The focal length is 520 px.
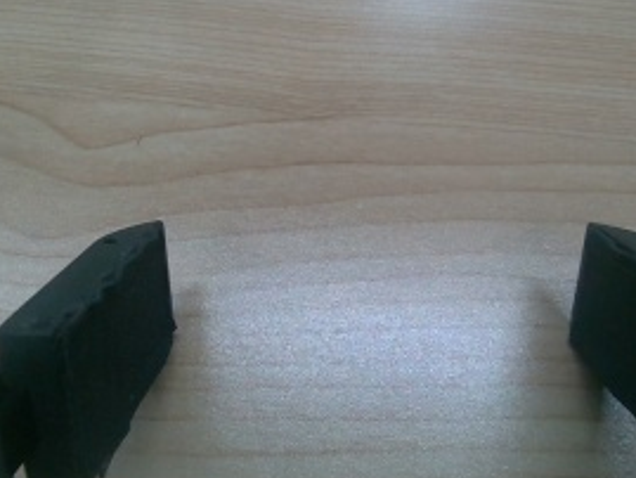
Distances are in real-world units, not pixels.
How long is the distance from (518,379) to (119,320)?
0.075 meters

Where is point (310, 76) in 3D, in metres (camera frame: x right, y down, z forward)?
(-0.002, -0.043, 0.136)

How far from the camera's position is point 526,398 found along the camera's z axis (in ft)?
0.326

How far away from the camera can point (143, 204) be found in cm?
11.9

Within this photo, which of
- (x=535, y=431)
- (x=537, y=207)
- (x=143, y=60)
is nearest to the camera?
(x=535, y=431)

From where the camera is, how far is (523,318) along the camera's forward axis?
4.19 inches

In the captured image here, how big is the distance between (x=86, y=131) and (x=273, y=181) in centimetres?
4.9

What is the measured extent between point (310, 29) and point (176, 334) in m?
0.091

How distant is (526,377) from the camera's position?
0.101 m

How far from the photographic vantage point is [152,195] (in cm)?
12.0

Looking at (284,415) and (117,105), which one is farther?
(117,105)

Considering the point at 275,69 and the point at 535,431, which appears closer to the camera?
the point at 535,431

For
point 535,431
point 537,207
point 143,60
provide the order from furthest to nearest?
point 143,60
point 537,207
point 535,431

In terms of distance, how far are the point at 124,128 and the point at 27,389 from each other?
0.268ft

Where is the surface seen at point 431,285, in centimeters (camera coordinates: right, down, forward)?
(2.4, 1.0, 11.0)

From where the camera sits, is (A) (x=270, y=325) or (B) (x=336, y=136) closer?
(A) (x=270, y=325)

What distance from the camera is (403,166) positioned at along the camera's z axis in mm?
123

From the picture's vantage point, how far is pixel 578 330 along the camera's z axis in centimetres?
10.0

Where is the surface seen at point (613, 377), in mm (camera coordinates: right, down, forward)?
(46, 22, 80)

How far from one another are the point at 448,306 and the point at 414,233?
18 mm

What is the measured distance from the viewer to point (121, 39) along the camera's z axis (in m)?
0.142

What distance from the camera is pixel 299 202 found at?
0.119 meters

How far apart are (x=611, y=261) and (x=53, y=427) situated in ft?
0.266
